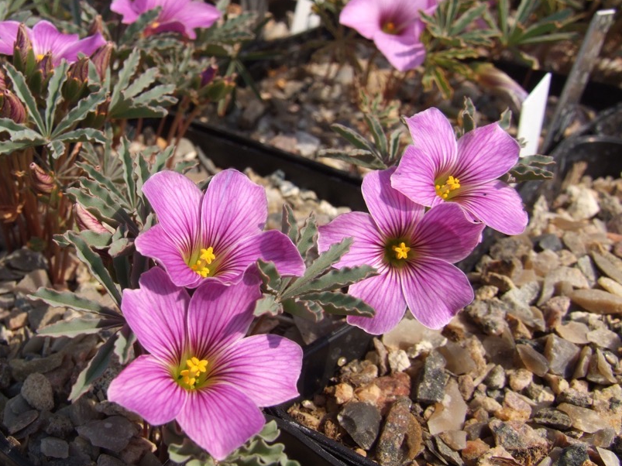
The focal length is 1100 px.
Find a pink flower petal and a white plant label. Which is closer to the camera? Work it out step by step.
Pink flower petal: pixel (157, 316), depth ≈ 16.6 cm
White plant label: pixel (534, 116), depth ≈ 24.2 cm
Depths: 16.6 < 24.2
Answer: pink flower petal
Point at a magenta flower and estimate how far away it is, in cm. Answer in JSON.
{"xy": [204, 361], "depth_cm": 17.0}
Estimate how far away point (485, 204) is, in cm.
18.7
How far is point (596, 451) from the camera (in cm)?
19.1
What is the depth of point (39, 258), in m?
0.23
